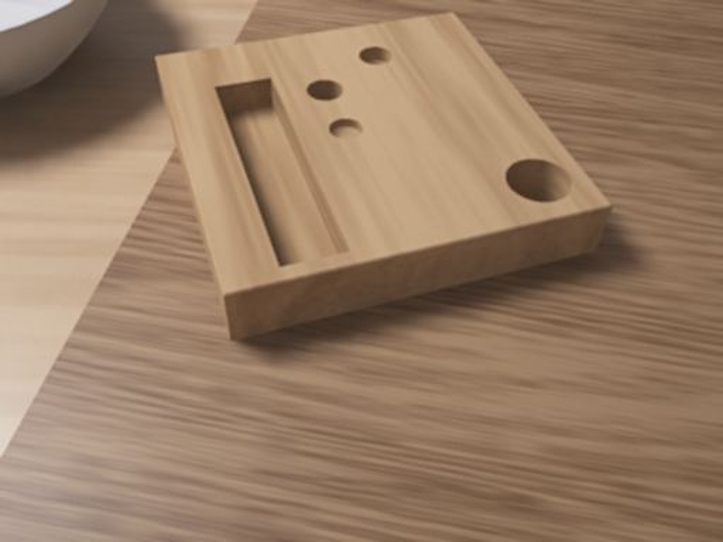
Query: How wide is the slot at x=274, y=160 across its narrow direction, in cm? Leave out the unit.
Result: 2.1
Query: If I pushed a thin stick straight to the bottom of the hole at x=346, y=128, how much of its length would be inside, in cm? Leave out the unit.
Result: 0.3
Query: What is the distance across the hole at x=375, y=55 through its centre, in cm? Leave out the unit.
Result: 1.3
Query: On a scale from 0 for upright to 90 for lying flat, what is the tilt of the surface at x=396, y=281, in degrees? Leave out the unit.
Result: 0
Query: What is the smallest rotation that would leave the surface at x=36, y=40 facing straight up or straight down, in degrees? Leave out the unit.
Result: 66
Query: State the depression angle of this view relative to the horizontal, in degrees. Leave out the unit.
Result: 48
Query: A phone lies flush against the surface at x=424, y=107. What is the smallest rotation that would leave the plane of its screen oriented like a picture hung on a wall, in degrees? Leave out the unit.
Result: 90
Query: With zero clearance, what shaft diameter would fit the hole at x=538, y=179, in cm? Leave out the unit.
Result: 2.1
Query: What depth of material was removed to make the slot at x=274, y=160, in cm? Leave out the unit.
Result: 1.2
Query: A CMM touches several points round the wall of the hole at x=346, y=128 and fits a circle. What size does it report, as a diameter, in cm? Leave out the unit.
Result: 1.2
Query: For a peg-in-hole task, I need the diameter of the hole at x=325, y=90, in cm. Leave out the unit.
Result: 1.3
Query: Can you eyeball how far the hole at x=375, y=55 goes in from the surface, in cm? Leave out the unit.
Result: 0.6
